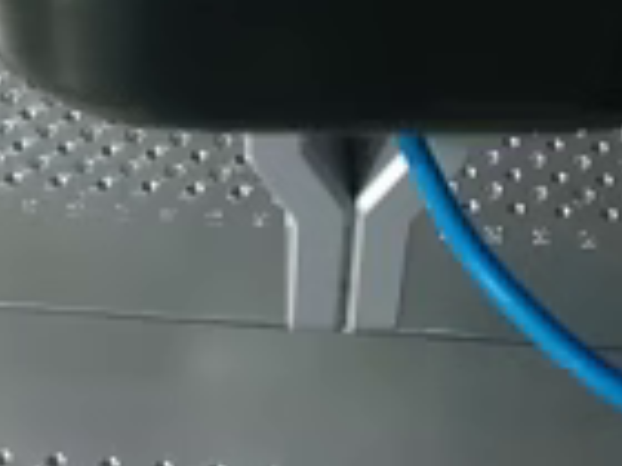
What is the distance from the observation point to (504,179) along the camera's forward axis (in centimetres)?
59.8

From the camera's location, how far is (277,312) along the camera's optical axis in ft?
1.783

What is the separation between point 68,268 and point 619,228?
234mm

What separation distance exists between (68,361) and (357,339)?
0.114 meters

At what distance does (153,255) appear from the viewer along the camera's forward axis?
55.9cm

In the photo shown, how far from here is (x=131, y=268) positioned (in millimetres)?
554

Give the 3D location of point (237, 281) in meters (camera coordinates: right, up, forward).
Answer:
(-0.030, -0.020, 0.553)

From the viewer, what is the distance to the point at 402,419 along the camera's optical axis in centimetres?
51.5

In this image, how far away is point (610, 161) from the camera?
1.997 ft

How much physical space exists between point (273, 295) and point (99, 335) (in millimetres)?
72

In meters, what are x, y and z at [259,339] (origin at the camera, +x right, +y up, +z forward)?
(-0.020, -0.042, 0.535)

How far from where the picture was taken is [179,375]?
1.711 ft

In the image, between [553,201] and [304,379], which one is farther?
[553,201]

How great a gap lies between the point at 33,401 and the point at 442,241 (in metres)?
0.183

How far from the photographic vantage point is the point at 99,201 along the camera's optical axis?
22.72 inches

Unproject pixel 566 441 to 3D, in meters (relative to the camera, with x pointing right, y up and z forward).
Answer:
(0.096, -0.079, 0.513)

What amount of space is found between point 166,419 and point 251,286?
2.83 inches

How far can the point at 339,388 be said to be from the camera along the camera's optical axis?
522 mm

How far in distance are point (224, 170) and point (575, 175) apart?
0.508ft
